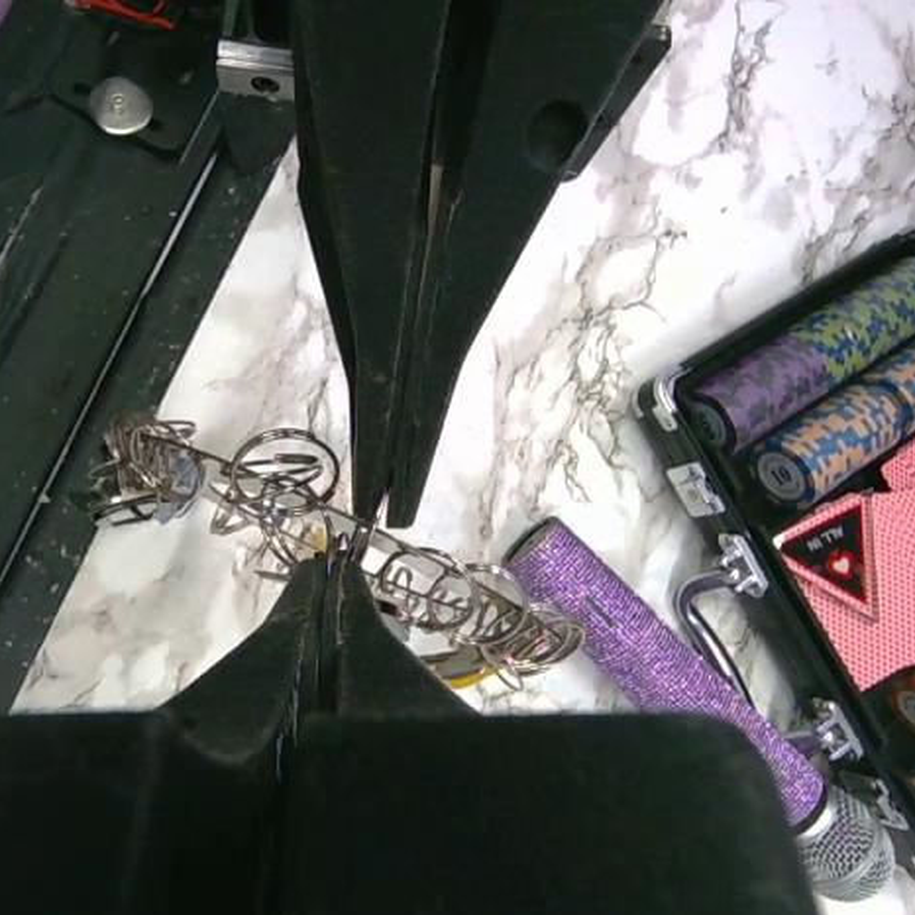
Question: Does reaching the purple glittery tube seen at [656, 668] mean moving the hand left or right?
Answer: right

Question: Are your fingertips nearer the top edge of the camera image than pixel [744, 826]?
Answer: yes

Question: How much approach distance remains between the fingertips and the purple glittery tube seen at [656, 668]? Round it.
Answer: 8 centimeters

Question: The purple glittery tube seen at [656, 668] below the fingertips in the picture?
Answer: yes

